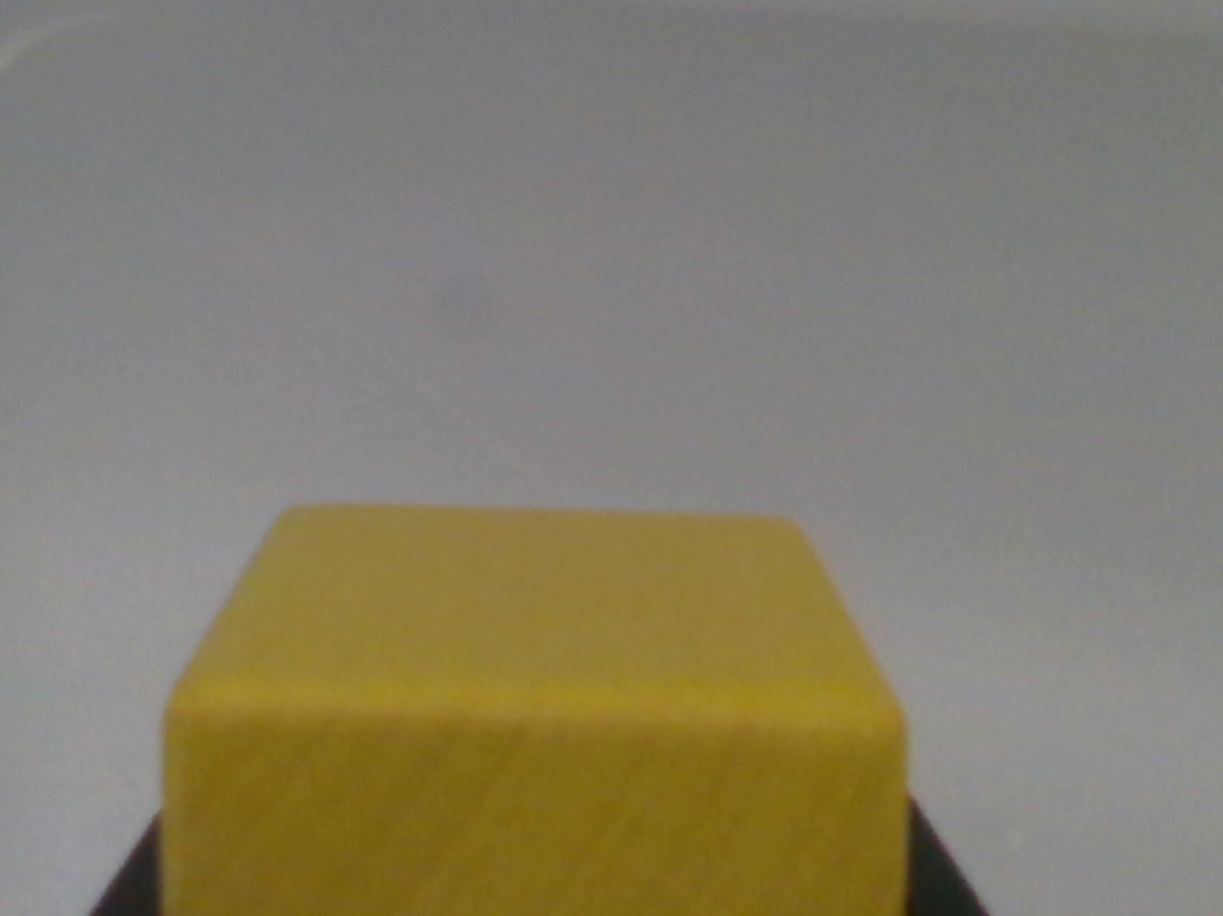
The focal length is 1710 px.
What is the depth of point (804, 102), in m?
0.35
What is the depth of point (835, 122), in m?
0.35
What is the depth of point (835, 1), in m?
0.35
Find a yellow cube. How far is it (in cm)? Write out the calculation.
Pixel: (446, 711)
Endpoints: (167, 711), (900, 711)
Apparent span = 900 − 167 = 733 px
Real span ≈ 4.2 cm
Distance from the camera = focal length × real span ÷ apparent span = 1710 × 4.2 ÷ 733 = 9.8 cm
